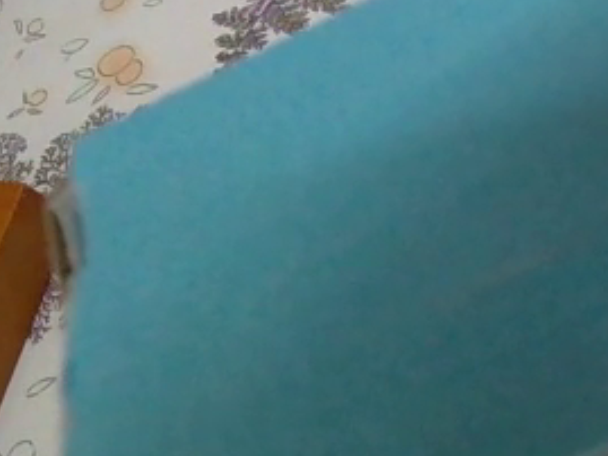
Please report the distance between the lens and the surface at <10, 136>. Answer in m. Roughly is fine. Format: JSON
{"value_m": 0.25}
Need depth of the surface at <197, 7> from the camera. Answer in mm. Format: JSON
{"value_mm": 245}
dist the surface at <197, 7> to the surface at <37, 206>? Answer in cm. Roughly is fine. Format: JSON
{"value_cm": 7}
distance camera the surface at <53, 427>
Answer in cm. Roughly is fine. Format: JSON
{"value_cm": 20}
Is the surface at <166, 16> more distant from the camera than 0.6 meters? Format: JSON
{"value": false}
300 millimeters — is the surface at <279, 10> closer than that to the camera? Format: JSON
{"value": true}
